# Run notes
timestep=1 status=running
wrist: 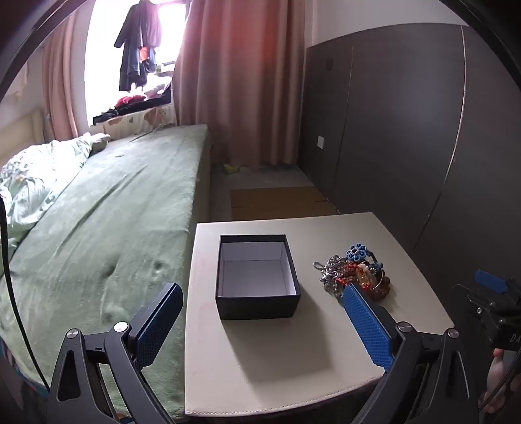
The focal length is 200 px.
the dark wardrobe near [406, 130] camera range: 60cm.
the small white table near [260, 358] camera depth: 21cm.
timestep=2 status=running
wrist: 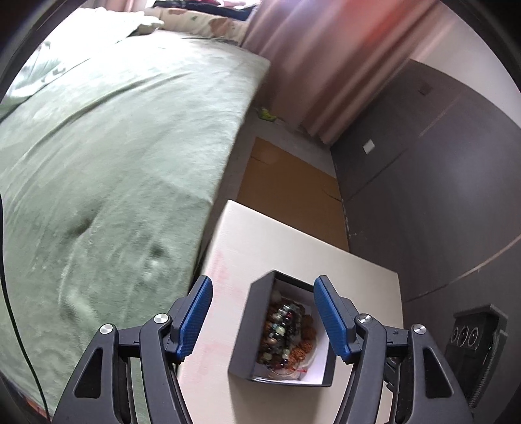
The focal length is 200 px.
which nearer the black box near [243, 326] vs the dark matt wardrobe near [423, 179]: The black box.
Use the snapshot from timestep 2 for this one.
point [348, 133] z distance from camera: 143cm.
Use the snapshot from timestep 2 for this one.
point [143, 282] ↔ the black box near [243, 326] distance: 12cm.
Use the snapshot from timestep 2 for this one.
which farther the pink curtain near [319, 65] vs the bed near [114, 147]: The pink curtain.
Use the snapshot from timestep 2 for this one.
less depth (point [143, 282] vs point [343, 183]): Point [143, 282].
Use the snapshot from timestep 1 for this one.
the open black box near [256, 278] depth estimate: 32cm.
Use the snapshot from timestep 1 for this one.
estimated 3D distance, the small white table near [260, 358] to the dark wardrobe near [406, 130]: 91cm.
